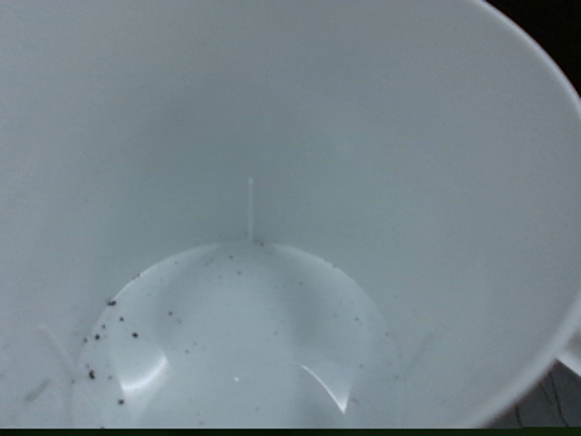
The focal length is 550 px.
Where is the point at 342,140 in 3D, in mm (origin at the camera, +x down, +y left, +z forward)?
(-14, -8, 98)

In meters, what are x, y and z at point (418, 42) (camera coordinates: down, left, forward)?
(-0.024, -0.017, 0.078)

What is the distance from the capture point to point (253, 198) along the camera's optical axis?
4.55 inches

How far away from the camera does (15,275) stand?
3.33 inches

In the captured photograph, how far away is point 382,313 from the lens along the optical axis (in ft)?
0.38

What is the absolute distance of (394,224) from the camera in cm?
10.1

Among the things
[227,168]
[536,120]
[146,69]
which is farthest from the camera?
[227,168]

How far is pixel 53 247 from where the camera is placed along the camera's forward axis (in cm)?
9.3

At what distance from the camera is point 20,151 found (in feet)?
0.26

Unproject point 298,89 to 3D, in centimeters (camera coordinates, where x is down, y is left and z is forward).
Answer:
(-2.1, 0.0, 9.4)

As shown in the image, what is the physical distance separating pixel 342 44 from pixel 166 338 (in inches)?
2.65

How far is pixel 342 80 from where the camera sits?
0.09 m

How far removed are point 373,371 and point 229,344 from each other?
30mm

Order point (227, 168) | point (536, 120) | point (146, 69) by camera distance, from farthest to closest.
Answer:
point (227, 168)
point (146, 69)
point (536, 120)

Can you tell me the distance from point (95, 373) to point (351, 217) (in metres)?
0.06

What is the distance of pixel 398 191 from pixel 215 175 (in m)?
0.04

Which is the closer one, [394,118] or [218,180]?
[394,118]

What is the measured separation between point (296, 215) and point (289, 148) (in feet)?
0.06

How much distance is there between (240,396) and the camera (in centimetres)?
10.9

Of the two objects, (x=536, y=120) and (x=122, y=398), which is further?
(x=122, y=398)

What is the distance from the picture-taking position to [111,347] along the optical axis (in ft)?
0.36

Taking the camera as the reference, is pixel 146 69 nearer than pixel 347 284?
Yes
